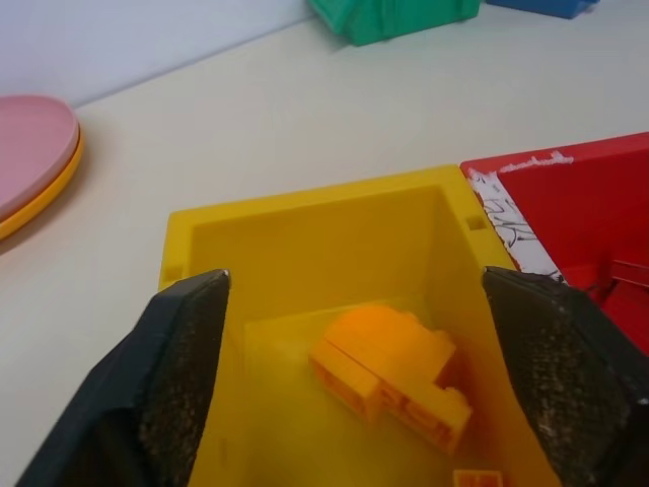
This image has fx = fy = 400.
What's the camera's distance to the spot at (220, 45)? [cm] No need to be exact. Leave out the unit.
45
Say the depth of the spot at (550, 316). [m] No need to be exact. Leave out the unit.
0.07
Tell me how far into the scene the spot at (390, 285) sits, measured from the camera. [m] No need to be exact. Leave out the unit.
0.20
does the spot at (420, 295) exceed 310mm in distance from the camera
nope
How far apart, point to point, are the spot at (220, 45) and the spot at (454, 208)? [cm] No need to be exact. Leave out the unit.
40
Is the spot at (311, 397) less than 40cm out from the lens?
yep
